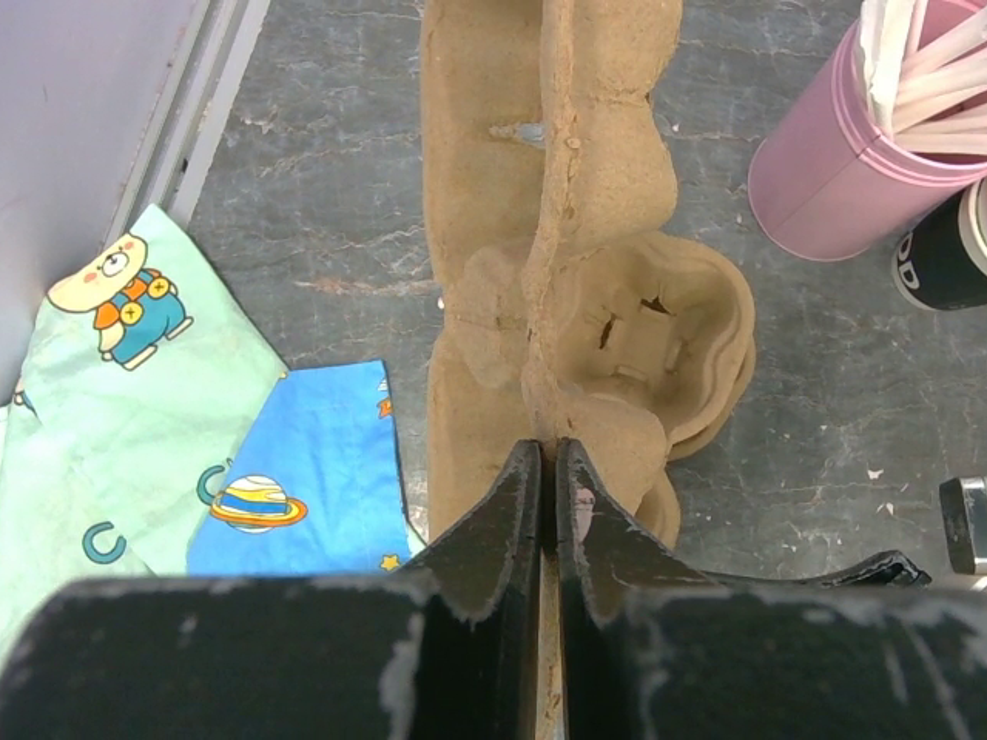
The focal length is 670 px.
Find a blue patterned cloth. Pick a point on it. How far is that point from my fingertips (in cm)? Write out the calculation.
Where the fingertips would meet: at (549, 455), depth ≈ 14.9 cm
Blue patterned cloth: at (304, 509), depth ≈ 42.9 cm
Forward = object depth − fingertip depth = 42.9 − 14.9 = 28.0 cm
Right of the fingertips ≈ -16.2 cm
Down from the fingertips ≈ 7.0 cm
Straight-line distance = √(forward² + right² + down²) = √(28.0² + (-16.2)² + 7.0²) = 33.1 cm
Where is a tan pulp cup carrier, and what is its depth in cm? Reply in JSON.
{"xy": [594, 350], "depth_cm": 37.9}
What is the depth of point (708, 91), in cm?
47.9
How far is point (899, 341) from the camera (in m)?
0.463
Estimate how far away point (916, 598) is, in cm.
3.3
